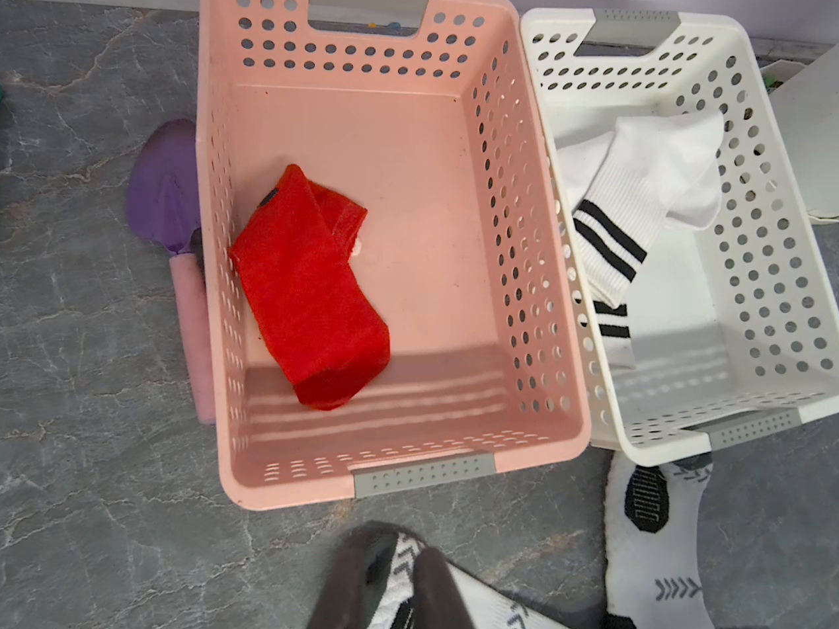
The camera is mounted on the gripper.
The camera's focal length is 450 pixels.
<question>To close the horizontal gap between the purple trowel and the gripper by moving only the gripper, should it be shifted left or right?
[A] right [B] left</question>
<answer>B</answer>
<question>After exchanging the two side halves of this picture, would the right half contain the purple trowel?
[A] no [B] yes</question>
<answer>B</answer>
